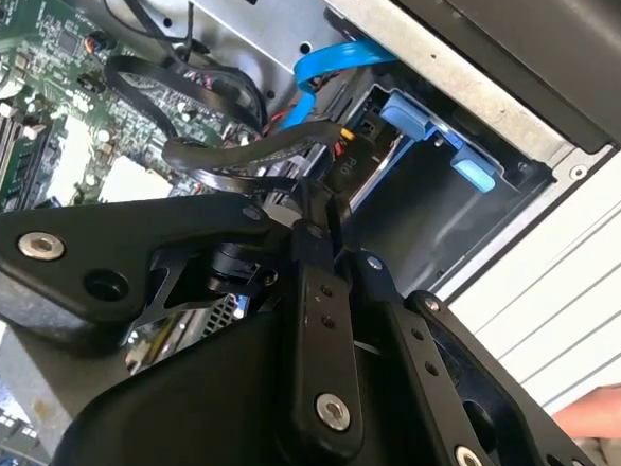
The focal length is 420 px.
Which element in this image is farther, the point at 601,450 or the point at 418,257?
the point at 601,450

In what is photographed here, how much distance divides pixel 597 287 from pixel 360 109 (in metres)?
0.299

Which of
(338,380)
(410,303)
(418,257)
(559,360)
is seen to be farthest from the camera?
(559,360)

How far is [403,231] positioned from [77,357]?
176mm

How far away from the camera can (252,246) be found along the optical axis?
0.109 metres

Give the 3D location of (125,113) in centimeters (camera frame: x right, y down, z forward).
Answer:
(-13.1, -8.4, 29.2)

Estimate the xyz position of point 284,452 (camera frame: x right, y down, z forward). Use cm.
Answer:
(-0.4, 3.3, 6.4)

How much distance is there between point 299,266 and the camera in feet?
0.326

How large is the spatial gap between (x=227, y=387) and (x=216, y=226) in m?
0.042

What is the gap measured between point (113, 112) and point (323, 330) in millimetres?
275

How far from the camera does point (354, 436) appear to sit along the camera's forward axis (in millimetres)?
64

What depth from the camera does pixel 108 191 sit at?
31.7 cm

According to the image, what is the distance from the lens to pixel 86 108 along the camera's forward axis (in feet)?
0.960

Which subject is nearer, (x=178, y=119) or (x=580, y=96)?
(x=580, y=96)

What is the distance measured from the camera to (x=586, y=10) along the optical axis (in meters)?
0.117

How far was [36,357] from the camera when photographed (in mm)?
65

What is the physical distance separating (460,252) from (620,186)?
8.29 inches

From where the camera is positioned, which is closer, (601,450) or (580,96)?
(580,96)

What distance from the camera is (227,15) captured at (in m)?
0.186

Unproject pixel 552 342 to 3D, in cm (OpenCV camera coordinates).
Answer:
(21.3, 9.6, 37.1)

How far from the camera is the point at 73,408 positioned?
0.063 m

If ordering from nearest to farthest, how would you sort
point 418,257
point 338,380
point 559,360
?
point 338,380
point 418,257
point 559,360

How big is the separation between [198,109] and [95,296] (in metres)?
0.239
